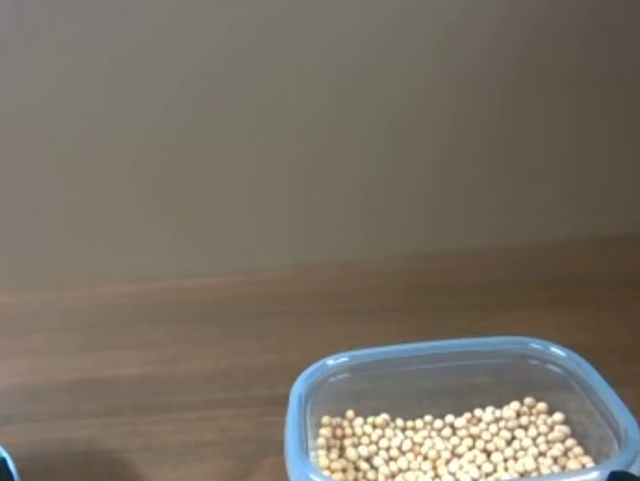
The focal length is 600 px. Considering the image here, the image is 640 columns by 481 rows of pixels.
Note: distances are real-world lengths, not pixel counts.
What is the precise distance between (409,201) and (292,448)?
0.387m

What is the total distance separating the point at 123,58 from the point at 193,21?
7.3cm

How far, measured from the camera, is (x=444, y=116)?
0.591 metres

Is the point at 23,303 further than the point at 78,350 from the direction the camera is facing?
Yes

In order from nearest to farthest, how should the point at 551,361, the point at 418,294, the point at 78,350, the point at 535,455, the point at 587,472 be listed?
1. the point at 587,472
2. the point at 535,455
3. the point at 551,361
4. the point at 78,350
5. the point at 418,294

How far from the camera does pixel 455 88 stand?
22.88 inches

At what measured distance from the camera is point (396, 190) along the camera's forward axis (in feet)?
2.022

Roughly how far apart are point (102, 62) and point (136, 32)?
0.136 ft

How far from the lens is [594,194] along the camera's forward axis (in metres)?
0.632

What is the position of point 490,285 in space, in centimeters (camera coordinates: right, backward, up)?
(16.1, -56.9, -4.3)

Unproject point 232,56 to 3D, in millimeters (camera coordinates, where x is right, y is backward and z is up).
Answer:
(-80, -557, 167)

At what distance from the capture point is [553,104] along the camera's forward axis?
0.594 metres

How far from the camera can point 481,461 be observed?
1.026 ft

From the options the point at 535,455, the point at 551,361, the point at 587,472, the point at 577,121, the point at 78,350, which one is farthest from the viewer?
the point at 577,121

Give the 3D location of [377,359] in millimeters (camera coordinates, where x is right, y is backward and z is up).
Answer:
(32, -338, -67)

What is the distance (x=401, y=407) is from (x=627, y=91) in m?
0.426

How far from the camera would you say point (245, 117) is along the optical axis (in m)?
0.578

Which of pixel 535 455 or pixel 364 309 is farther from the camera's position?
pixel 364 309

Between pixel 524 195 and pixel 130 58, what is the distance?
407 mm

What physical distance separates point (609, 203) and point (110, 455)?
21.23 inches

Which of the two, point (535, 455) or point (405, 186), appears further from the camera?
point (405, 186)

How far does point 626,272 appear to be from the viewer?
0.573 meters

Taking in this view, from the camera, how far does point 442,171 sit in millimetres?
612
